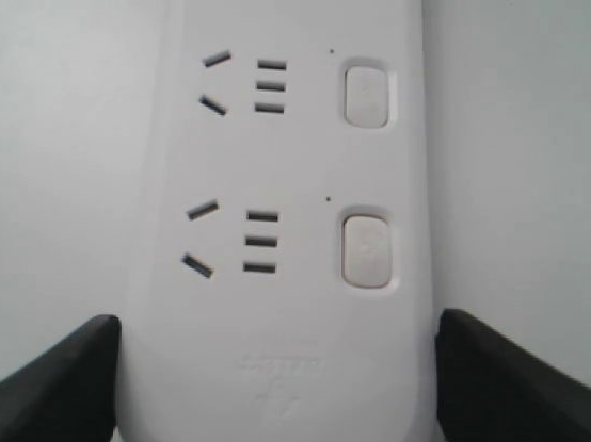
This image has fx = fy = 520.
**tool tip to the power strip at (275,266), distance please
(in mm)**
24 mm.

